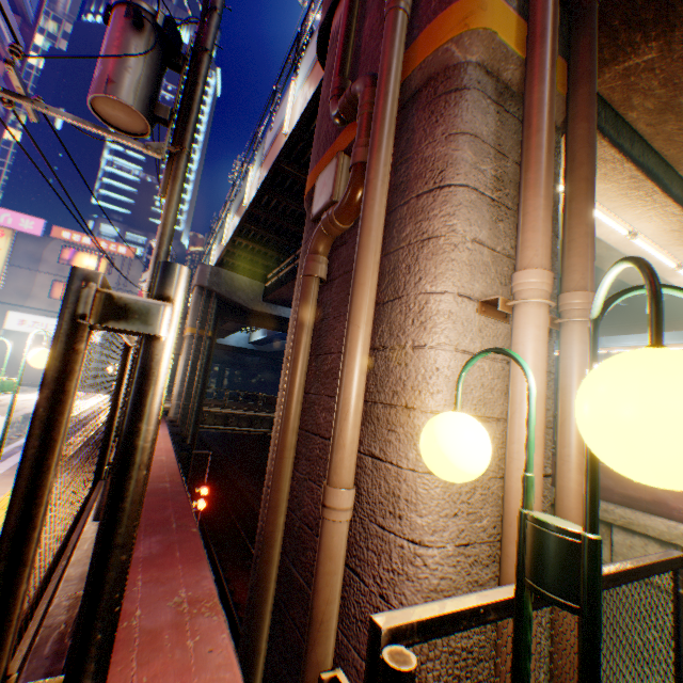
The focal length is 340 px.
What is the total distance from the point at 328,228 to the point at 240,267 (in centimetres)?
2102

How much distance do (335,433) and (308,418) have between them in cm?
126

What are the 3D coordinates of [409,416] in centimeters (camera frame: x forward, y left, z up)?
(226, -45, -50)

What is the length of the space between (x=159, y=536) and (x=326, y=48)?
7.40 meters

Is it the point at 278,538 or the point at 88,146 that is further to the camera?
the point at 88,146

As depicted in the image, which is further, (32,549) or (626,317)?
(626,317)

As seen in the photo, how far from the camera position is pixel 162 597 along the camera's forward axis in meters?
1.57

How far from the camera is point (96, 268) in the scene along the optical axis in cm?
2967

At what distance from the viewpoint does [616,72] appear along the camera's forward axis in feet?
15.8

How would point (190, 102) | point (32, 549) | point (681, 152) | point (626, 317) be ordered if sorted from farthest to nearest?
point (626, 317) > point (681, 152) > point (190, 102) > point (32, 549)

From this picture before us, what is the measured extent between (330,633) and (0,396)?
23.2 meters

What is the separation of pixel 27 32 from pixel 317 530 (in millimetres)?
31750

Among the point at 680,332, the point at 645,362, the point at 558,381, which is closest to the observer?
the point at 645,362

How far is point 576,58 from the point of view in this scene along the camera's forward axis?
271 cm

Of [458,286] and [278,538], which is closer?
[458,286]

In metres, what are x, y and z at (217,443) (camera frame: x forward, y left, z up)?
(44.62, 16.25, -13.32)

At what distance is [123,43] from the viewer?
4.75 m

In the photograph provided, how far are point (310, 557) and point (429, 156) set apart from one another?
344 centimetres

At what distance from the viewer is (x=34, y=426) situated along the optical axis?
843 mm

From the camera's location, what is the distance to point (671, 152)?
19.8ft

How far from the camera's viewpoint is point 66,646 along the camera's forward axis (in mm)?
2412

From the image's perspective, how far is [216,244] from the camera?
23391 mm

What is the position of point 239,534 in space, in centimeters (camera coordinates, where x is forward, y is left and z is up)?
(2150, 642, -1213)
